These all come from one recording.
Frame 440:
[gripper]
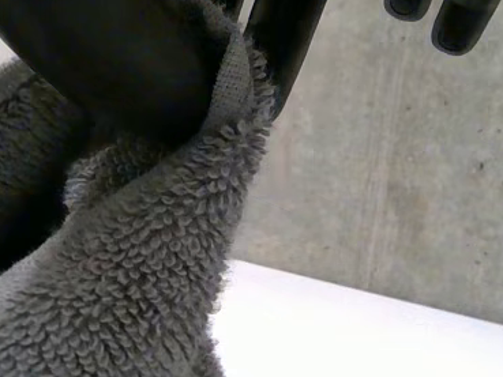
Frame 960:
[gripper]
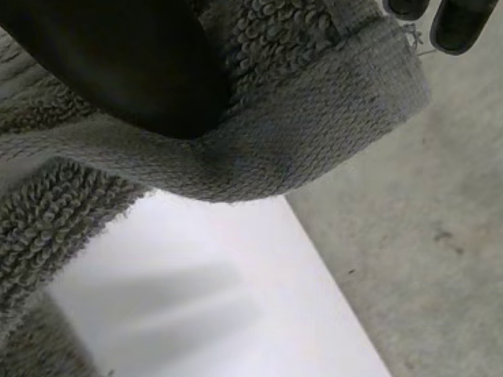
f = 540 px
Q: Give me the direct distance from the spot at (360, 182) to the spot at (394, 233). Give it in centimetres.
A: That's roughly 5.5 cm.
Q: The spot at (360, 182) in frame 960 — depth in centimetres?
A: 50.5 cm, roughly.
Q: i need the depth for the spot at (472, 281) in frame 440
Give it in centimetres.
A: Its depth is about 54.8 cm.
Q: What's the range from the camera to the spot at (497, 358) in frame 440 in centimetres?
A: Estimated at 46.1 cm.
